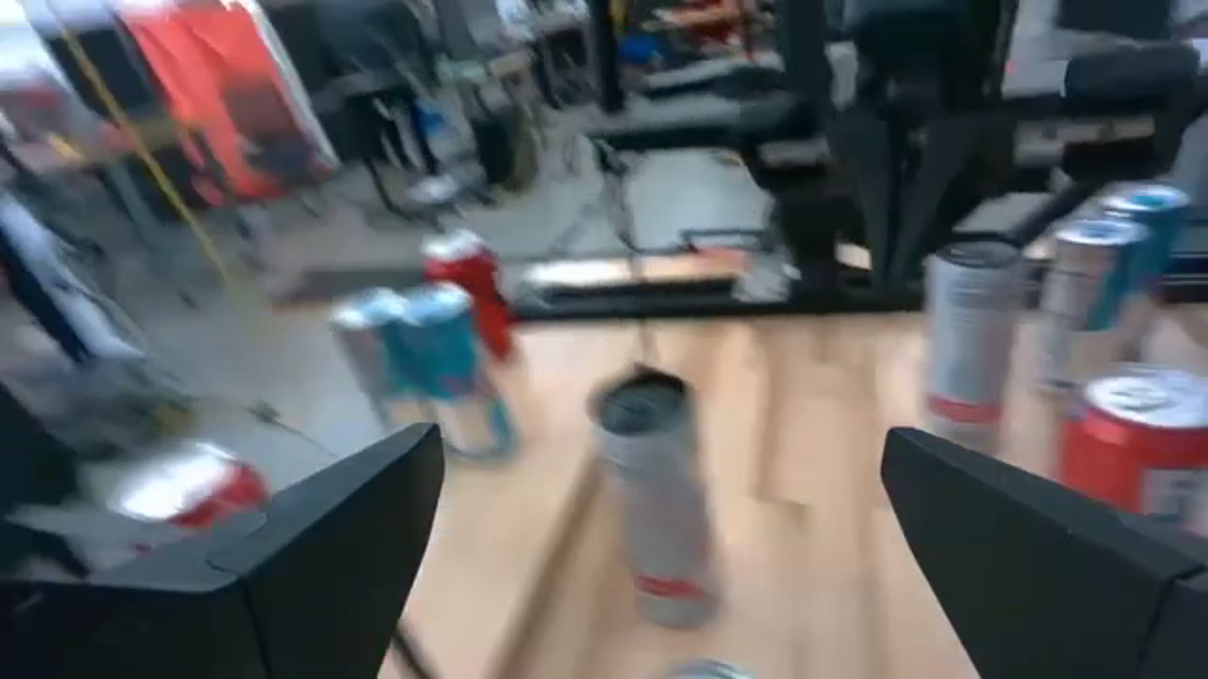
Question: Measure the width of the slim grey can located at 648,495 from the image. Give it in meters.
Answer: ~0.048 m

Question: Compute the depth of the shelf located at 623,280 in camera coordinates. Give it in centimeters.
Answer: ~81.5 cm

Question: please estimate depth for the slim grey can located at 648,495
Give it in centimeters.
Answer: ~32.5 cm

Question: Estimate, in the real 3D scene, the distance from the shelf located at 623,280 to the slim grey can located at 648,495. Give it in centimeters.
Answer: ~51.8 cm

